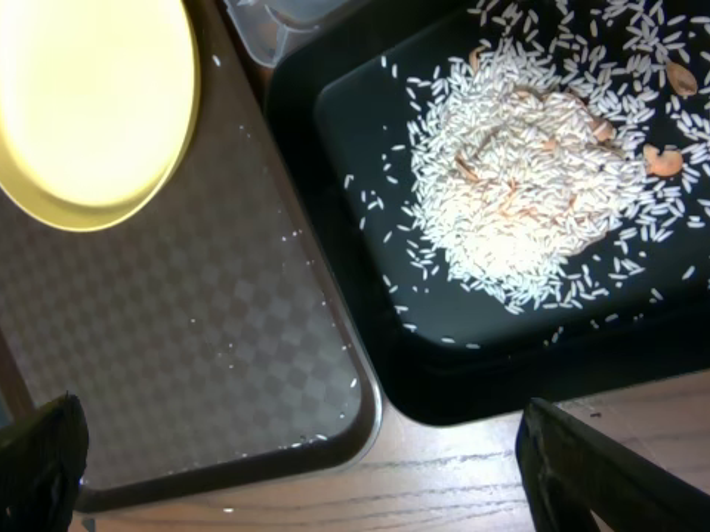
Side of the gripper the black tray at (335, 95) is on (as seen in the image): right
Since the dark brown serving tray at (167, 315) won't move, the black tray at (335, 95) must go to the left in the image to meet it.
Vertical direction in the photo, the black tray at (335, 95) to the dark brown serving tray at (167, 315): down.
